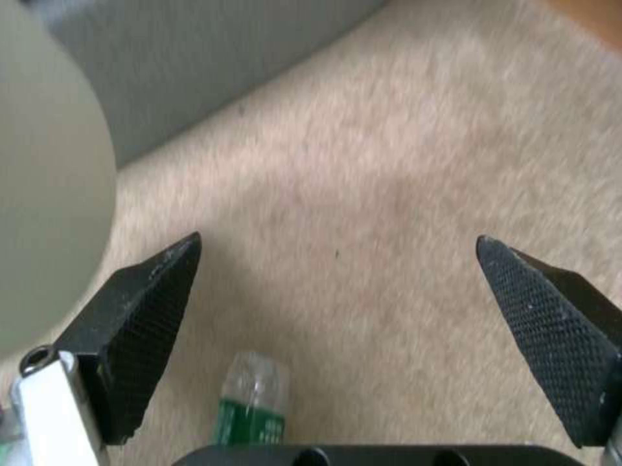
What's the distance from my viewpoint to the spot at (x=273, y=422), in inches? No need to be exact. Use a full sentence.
The distance between the lens and the spot at (x=273, y=422) is 10 in.
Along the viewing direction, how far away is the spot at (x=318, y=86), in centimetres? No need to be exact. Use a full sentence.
The distance between the lens and the spot at (x=318, y=86) is 44 cm.
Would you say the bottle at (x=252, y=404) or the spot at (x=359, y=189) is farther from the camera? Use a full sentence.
Between the spot at (x=359, y=189) and the bottle at (x=252, y=404), the one that lies farther from the camera is the spot at (x=359, y=189).
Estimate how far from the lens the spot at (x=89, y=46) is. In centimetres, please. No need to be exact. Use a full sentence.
Relative to the camera, the spot at (x=89, y=46) sits at a depth of 34 cm.
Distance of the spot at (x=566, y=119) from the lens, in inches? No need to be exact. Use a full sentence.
Relative to the camera, the spot at (x=566, y=119) sits at a depth of 14 in.
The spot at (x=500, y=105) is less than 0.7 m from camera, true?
Yes
